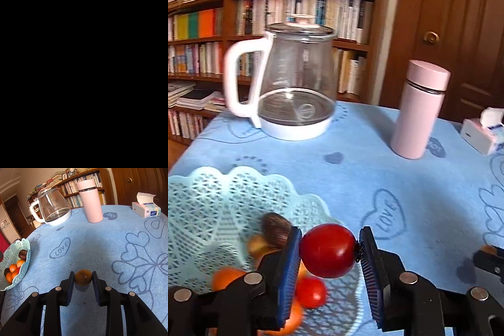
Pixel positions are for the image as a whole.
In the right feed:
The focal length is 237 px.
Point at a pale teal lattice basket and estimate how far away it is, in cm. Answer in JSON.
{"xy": [177, 231], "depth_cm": 19.6}
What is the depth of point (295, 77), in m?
0.344
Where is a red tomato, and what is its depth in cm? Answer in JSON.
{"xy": [327, 250], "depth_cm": 10.5}
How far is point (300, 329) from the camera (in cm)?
15.8
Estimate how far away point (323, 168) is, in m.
0.338
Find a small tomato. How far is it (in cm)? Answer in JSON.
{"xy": [311, 292], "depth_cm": 16.6}
